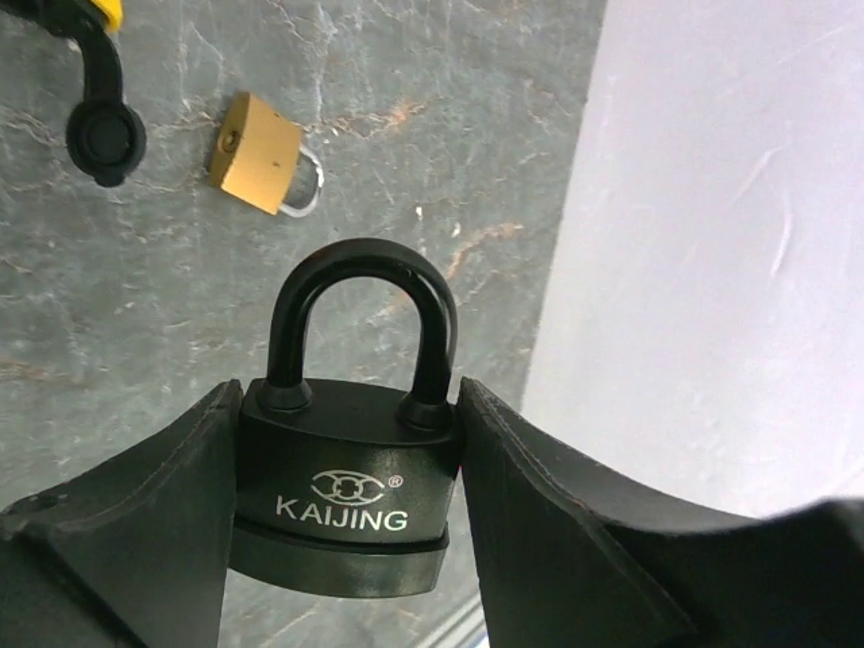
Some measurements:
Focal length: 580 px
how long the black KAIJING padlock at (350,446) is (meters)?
~0.078 meters
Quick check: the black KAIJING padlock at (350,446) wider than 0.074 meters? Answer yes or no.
No
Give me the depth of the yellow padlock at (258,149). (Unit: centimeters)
~21.5 centimeters
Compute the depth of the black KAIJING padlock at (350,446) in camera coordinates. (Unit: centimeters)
~12.3 centimeters
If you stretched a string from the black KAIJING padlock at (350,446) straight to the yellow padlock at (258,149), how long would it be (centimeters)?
~13.4 centimeters
